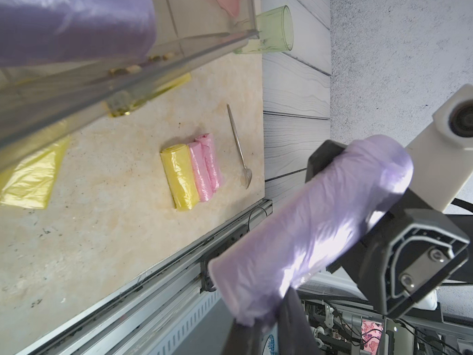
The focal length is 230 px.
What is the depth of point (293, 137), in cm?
78.3
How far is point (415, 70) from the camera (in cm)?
64.5
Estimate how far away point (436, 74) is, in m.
0.627
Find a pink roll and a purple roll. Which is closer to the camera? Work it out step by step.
Pink roll: at (201, 175), depth ≈ 41.7 cm
Purple roll: at (262, 277), depth ≈ 7.5 cm
Comparison: 7.5 < 41.7
Closer to the camera: purple roll
